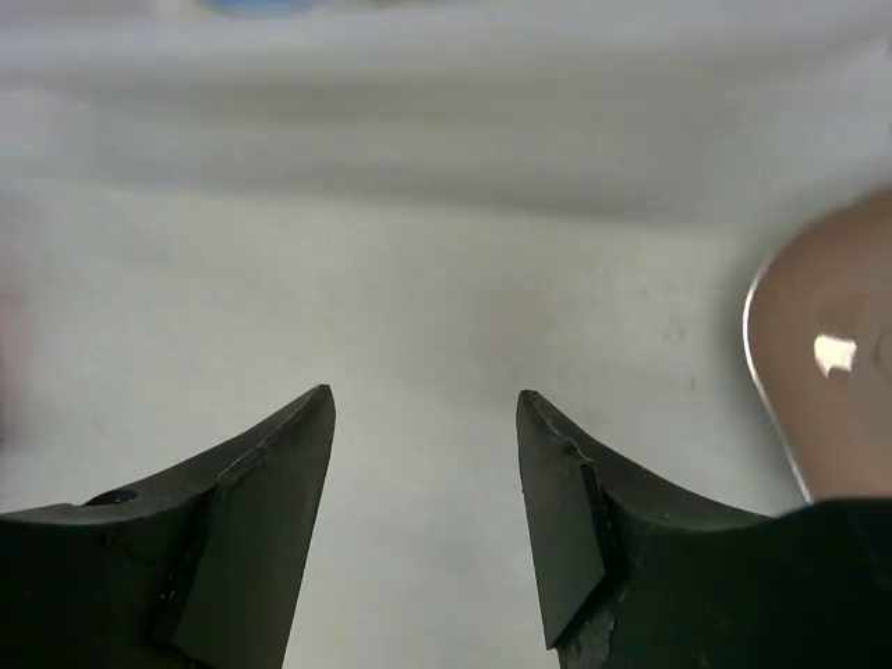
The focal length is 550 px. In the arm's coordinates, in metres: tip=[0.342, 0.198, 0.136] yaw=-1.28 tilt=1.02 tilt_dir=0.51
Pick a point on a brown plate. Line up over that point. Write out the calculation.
Brown plate: pixel (823, 377)
Where the gripper would land: (513, 400)
Gap right in the image ≈ 0.126 m
Gap up in the image ≈ 0.010 m
Image right, in the arm's axes = (cos(yaw), sin(yaw)) = (cos(-1.28), sin(-1.28)) = (0.287, -0.958)
Image up, in the arm's axes = (-sin(yaw), cos(yaw)) = (0.958, 0.287)
Move = gap right · image right + gap up · image up = 0.126 · (0.287, -0.958) + 0.010 · (0.958, 0.287) = (0.046, -0.118) m
Goal = tip + move = (0.342, 0.198) + (0.046, -0.118) = (0.388, 0.080) m
Distance to move = √(0.046² + (-0.118)²) = 0.127 m
Lined up before moving (within 0.02 m)? 0.127 ≥ 0.02, so no
